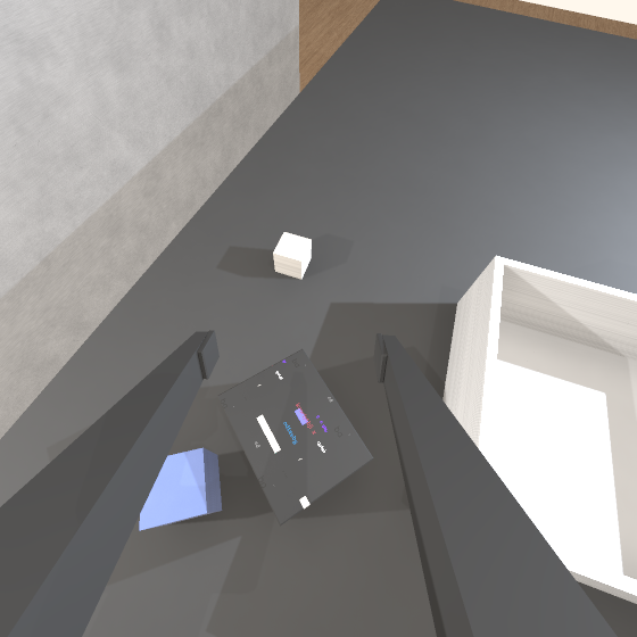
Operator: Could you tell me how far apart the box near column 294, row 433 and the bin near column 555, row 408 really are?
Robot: approx. 264 mm
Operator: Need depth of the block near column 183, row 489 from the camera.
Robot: approx. 231 mm
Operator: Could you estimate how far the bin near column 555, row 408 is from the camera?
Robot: approx. 318 mm
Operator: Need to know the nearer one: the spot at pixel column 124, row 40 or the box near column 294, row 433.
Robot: the box near column 294, row 433
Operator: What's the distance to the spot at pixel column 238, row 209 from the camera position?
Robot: approx. 433 mm
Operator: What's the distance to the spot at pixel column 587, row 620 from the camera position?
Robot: approx. 49 mm
